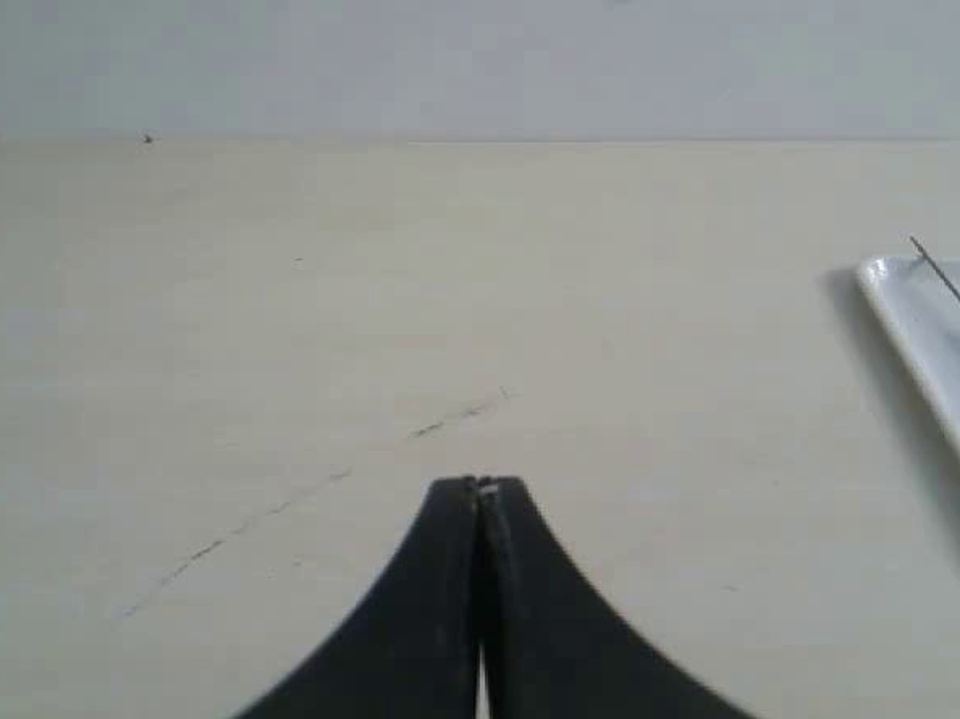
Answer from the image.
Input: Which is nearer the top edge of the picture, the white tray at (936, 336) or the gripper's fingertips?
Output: The white tray at (936, 336) is closer to the top edge than the gripper's fingertips.
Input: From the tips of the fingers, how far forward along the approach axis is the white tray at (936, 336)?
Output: 31.4 cm.
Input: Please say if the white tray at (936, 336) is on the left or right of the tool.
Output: From what I can see, right.
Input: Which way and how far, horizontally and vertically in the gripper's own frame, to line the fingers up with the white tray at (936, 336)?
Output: The gripper should go 25.8 cm to the right and 9.1 cm down.
